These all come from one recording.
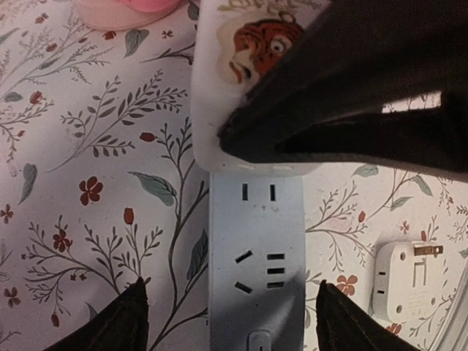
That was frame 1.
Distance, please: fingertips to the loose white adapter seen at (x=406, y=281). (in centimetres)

12.2cm

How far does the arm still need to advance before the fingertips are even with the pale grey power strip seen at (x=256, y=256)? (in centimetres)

1.4cm

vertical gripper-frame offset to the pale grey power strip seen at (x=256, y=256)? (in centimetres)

up by 1.1cm

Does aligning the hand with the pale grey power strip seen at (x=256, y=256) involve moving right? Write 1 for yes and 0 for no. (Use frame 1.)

1

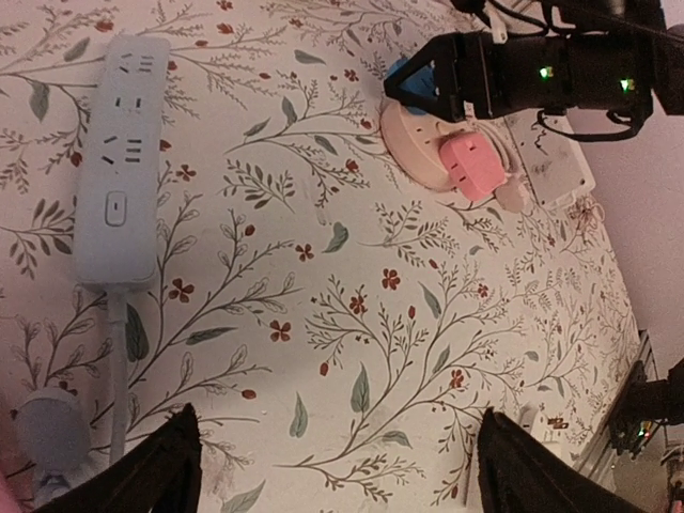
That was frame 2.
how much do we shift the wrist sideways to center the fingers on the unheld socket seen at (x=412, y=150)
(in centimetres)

right by 6.1cm

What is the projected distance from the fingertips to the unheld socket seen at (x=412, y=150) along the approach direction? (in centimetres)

24.3cm

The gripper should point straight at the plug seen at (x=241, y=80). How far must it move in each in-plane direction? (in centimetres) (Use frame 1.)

right by 0.2cm, up by 8.2cm

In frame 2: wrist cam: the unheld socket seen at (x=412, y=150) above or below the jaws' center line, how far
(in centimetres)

up by 3.7cm

